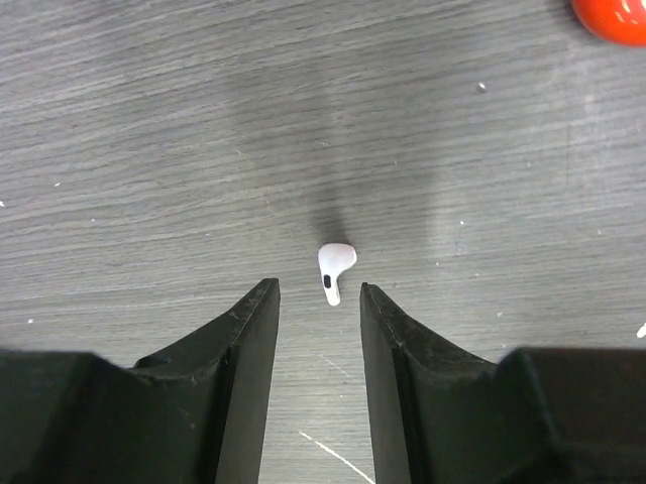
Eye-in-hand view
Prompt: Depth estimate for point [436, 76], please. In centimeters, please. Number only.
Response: 14.0

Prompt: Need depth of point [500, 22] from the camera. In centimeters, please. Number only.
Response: 13.0

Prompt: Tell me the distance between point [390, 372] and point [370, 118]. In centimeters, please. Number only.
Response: 10.0

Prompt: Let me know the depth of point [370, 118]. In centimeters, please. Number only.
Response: 15.0

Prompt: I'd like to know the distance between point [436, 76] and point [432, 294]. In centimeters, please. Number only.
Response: 9.2

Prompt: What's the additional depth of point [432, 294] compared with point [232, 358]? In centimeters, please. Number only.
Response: 10.2

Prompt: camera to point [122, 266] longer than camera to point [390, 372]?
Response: yes

